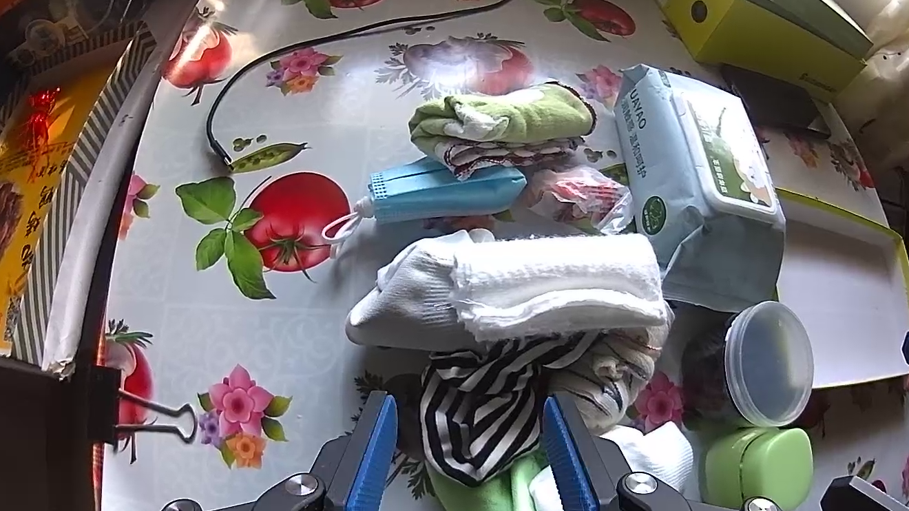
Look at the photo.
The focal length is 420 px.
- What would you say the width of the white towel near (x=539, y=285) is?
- 44 mm
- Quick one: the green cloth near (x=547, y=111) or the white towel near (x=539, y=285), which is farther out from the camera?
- the green cloth
